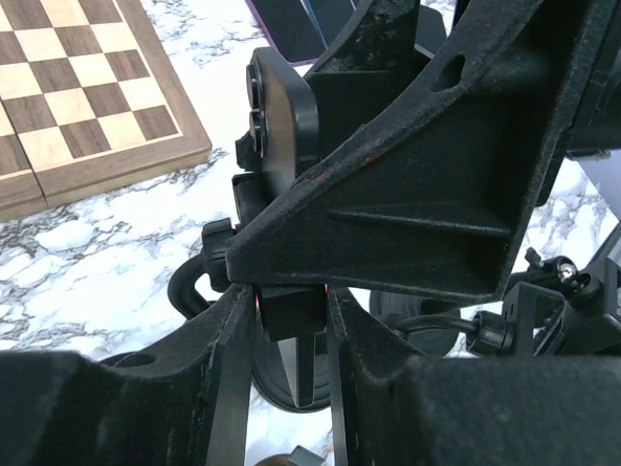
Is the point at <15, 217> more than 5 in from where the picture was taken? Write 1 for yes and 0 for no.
1
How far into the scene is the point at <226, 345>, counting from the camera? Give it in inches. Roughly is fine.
3
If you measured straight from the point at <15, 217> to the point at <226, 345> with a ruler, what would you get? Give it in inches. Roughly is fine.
12
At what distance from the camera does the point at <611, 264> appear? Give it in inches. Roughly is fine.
12
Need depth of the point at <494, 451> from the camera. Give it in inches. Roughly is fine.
1
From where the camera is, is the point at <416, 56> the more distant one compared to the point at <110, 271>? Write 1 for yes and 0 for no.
0
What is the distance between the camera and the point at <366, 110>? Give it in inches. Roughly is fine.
7
